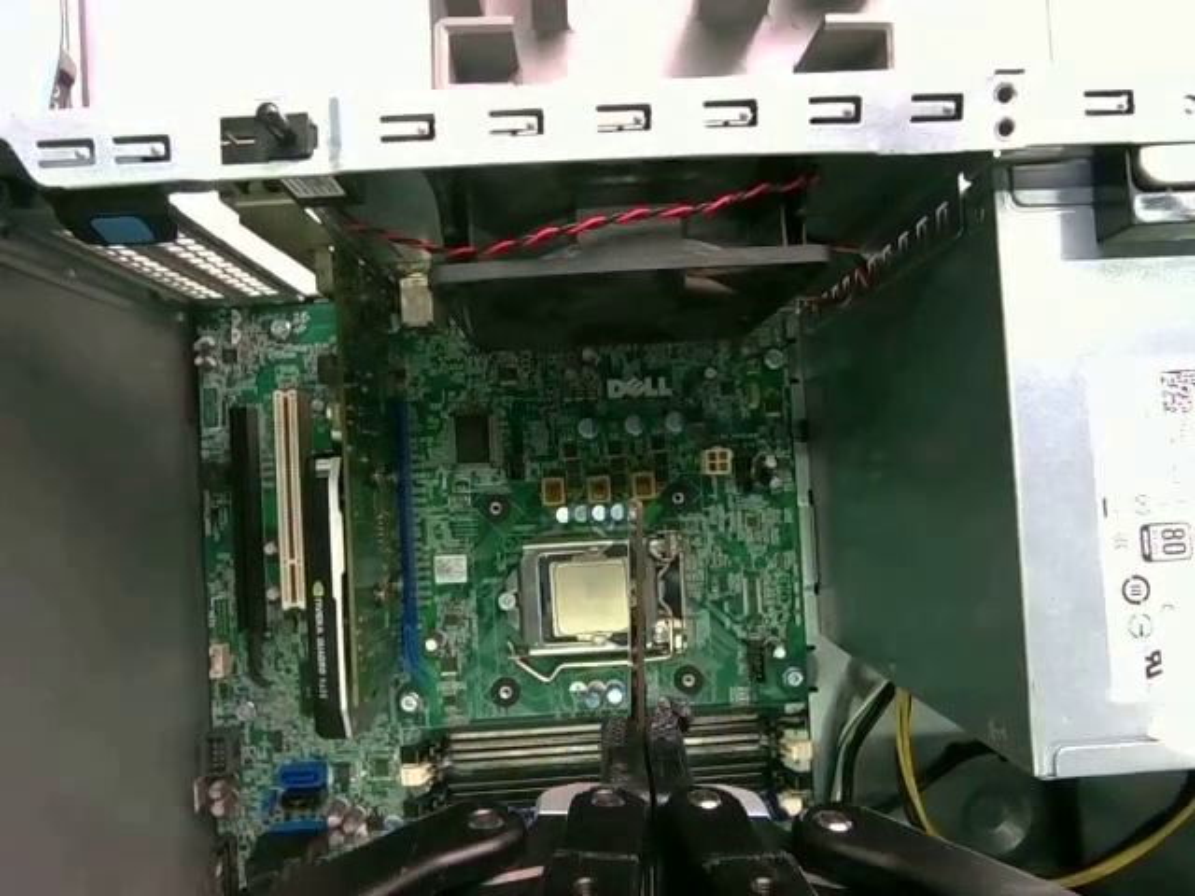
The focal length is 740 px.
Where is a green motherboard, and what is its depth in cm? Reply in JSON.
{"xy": [450, 495], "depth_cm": 30.4}
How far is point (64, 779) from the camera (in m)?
0.22
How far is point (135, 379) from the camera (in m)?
0.27
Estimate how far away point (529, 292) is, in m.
0.18
